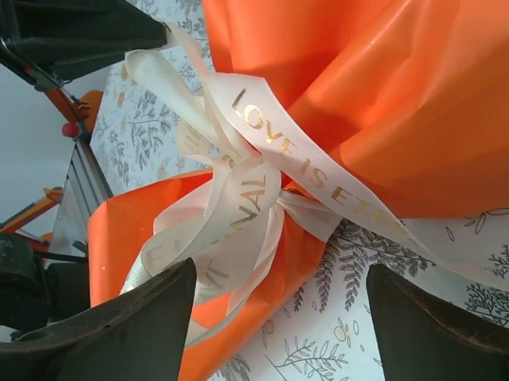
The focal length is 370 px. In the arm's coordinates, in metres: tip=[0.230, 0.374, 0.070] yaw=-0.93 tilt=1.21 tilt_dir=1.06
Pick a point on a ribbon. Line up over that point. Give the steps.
Ribbon: at (224, 225)
Where the gripper would land: (364, 273)
Offset right in the picture: about -0.004 m
Offset up in the picture: about 0.017 m
Picture right, in the arm's axes = (cos(yaw), sin(yaw)) = (cos(-0.93), sin(-0.93)) = (0.598, -0.802)
Picture up, in the arm's axes = (-sin(yaw), cos(yaw)) = (0.802, 0.598)
Move = offset right * picture right + offset up * picture up = -0.004 * (0.598, -0.802) + 0.017 * (0.802, 0.598) = (0.011, 0.013) m
Target = tip + move = (0.230, 0.374) + (0.011, 0.013) = (0.241, 0.387) m
Distance to move = sqrt(0.011^2 + 0.013^2) = 0.017 m
Lined up to begin with (within 0.02 m)? 0.017 < 0.02, so yes
